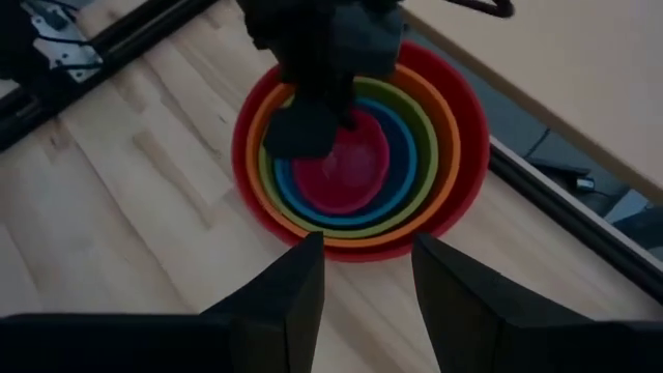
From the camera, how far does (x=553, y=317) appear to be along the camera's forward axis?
5.5 cm

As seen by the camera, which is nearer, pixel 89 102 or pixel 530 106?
pixel 530 106

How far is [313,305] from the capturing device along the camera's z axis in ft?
0.275

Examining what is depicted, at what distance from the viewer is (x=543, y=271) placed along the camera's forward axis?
0.381 metres

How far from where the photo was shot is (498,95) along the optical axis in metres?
0.458

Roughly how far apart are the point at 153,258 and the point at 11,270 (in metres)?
0.193

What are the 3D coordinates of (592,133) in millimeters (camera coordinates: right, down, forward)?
(306, -65, 395)

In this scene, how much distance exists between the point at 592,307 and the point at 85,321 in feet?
1.524

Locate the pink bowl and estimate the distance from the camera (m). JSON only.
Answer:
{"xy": [353, 171], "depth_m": 0.390}

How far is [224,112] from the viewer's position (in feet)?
1.651

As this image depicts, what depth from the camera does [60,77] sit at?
0.515 metres

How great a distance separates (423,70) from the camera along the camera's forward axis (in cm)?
37.3

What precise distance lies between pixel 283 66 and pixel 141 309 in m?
0.337

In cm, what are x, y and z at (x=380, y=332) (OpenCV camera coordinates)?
(5.2, 16.0, 37.3)

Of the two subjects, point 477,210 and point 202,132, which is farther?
point 202,132

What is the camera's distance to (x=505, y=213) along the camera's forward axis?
40.9cm

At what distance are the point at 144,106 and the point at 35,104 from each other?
0.561ft
